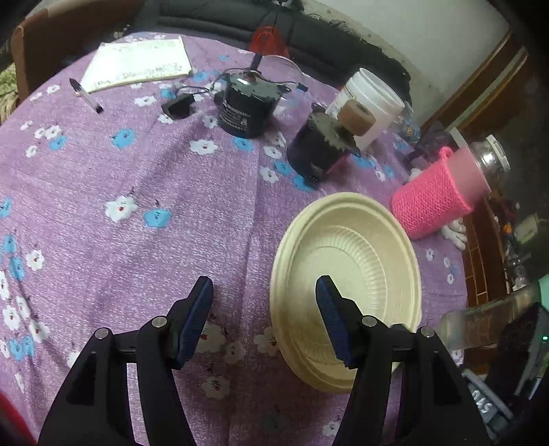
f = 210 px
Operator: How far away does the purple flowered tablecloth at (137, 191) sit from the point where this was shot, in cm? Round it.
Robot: 14 cm
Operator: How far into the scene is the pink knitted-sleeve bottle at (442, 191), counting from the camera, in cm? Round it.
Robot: 18 cm
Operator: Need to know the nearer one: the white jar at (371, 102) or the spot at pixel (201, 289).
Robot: the spot at pixel (201, 289)
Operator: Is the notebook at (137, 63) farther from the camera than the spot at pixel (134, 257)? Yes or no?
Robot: yes
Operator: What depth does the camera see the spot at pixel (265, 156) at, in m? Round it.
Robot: 0.21 m
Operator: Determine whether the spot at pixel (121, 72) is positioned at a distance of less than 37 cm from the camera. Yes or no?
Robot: yes
